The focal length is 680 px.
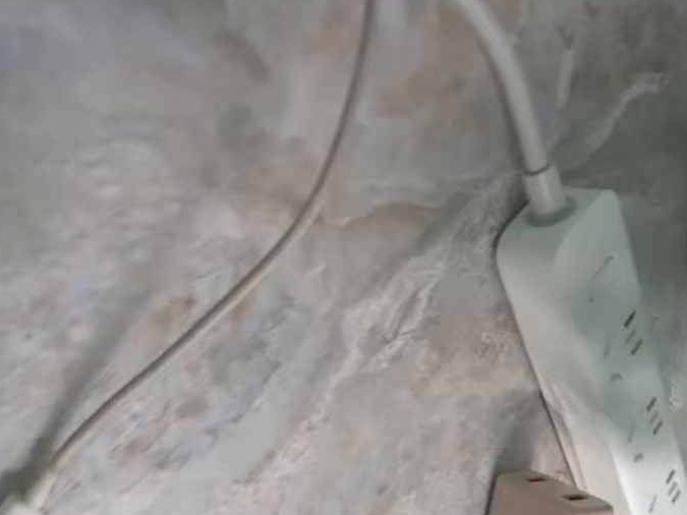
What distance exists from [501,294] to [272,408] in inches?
3.78

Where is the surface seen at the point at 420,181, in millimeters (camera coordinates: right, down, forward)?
(24, -21, 216)

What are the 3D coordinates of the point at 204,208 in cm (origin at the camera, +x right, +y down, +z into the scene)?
(-3.5, -1.1, 17.6)

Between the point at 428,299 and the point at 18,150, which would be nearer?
the point at 18,150

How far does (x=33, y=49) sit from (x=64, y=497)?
9.6 cm

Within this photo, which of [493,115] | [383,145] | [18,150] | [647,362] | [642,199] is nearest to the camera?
[18,150]

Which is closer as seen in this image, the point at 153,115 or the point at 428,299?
the point at 153,115

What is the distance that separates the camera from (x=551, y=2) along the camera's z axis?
0.784 ft

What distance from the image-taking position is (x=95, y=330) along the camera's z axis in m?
0.164

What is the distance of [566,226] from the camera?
223mm

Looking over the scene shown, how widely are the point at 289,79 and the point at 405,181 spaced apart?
48mm

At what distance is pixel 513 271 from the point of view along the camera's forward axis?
9.18 inches

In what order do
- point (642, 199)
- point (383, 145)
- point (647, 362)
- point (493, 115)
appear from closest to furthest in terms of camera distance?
1. point (383, 145)
2. point (493, 115)
3. point (647, 362)
4. point (642, 199)

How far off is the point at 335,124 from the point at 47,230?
0.263 feet

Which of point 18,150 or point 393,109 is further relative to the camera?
point 393,109

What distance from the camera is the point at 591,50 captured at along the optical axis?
10.01 inches

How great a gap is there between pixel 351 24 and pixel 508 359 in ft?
0.413

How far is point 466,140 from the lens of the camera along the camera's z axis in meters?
0.225

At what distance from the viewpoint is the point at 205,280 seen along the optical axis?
0.584 feet

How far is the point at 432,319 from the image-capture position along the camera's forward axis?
22.6 cm

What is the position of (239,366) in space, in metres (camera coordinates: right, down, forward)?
(-0.028, 0.029, 0.186)

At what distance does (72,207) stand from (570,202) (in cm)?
15.6

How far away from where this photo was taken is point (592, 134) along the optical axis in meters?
0.262
